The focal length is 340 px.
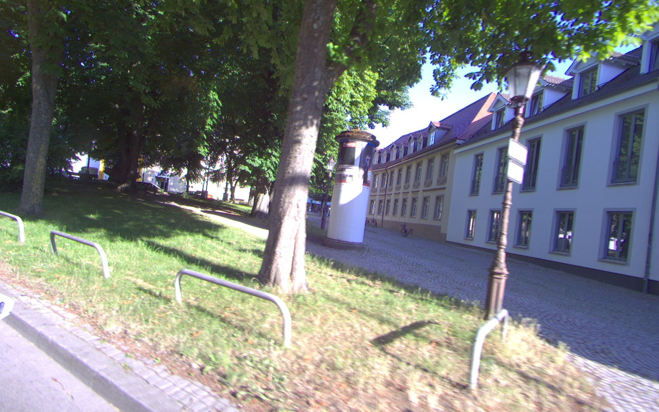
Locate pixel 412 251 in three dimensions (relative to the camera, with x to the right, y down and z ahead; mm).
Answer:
(3797, 1637, 15734)

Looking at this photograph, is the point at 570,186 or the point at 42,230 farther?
the point at 570,186

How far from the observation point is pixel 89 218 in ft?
32.8

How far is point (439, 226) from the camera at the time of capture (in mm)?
27083

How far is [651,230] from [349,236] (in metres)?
10.3

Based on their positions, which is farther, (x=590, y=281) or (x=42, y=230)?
(x=590, y=281)

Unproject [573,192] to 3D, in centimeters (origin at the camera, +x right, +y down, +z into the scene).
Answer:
(1074, -95, 1503)

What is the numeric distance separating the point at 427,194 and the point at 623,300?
20.8 meters

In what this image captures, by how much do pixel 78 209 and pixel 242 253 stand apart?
24.6 feet

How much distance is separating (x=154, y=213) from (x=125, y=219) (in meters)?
2.33

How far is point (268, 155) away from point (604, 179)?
1440 centimetres

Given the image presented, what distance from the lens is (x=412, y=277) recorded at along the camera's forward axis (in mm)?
8647

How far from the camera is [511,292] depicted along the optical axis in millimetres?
8591

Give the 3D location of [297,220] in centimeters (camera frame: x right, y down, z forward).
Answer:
(-46, 7, 469)

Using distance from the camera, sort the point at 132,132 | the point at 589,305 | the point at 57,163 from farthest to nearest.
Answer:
the point at 132,132, the point at 57,163, the point at 589,305

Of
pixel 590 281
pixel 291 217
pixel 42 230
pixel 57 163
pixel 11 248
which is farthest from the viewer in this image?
pixel 57 163

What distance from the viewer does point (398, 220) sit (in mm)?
36558

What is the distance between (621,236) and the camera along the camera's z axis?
42.2 feet

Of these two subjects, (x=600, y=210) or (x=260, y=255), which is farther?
(x=600, y=210)

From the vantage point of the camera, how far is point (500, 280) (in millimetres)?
4851

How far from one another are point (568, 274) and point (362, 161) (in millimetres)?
10250

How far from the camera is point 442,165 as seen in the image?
28269mm

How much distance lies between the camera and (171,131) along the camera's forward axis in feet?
85.0
